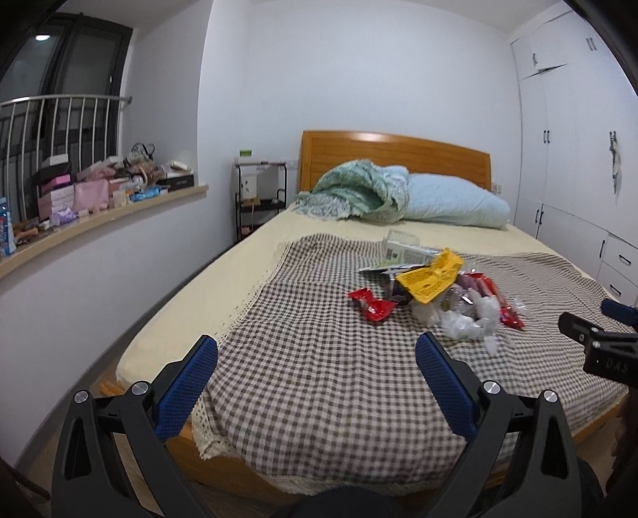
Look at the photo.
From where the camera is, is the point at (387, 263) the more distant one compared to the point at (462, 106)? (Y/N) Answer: N.
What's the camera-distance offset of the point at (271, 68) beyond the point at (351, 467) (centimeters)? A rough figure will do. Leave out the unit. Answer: 137
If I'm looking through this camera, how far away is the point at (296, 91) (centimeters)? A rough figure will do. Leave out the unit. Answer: 167
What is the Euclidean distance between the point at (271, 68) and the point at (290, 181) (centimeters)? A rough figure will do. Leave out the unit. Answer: 108
